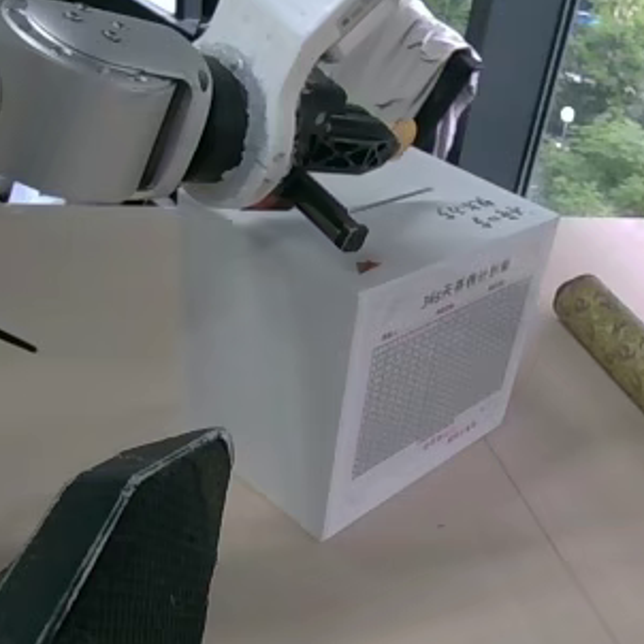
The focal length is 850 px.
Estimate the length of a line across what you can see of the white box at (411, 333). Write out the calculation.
Real size: about 18.8 cm
Edges: (190, 390), (533, 303)
Size in pixels = sqrt((533 - 190)^2 + (390 - 303)^2) = 354 px
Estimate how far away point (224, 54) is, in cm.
29.9
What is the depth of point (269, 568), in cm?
40.0
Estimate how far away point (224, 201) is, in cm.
32.6
